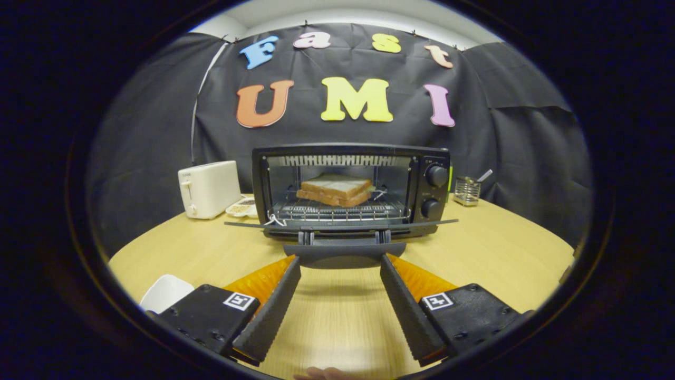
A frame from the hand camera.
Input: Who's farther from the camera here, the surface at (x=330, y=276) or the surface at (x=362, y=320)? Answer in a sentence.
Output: That would be the surface at (x=330, y=276).
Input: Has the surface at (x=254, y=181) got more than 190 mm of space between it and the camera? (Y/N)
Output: Y
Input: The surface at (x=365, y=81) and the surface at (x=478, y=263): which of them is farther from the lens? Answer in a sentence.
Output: The surface at (x=365, y=81) is farther.
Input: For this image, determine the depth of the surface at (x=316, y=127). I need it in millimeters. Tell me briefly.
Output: Maybe 717 mm.
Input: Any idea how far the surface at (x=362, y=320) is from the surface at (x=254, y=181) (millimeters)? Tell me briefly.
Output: About 262 mm, straight-line.
